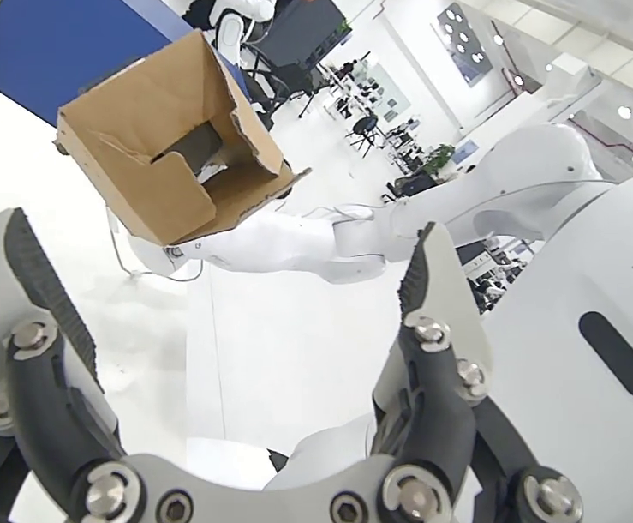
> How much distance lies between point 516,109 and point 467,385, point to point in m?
6.86 meters.
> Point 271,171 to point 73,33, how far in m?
0.94 meters.
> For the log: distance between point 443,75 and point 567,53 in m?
1.66 meters.
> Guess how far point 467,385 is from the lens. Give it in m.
0.09 meters.
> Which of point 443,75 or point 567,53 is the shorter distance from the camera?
Point 567,53.
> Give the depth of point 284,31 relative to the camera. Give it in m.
4.51 meters.
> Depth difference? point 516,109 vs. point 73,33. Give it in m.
5.13 meters.
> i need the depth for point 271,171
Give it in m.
0.20 meters.
